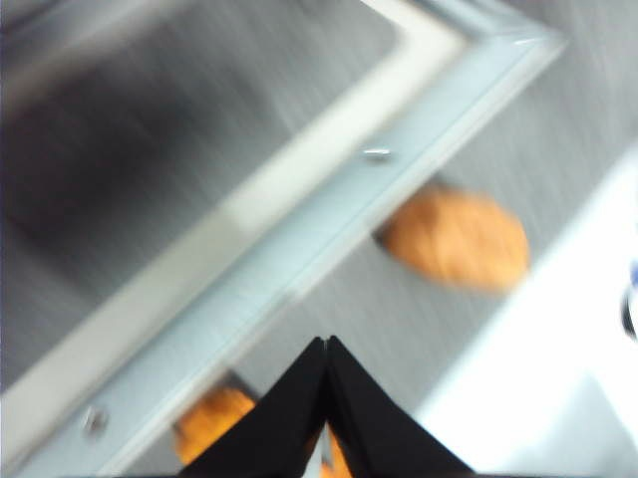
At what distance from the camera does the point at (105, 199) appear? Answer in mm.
Around 234 mm.

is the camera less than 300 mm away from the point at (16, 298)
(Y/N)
Y.

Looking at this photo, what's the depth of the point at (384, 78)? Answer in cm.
I'd say 29.4 cm.

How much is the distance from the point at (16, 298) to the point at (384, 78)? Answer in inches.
I get 9.5 in.

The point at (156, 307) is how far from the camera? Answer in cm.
Maybe 24.5 cm.

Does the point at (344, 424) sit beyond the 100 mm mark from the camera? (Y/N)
N.

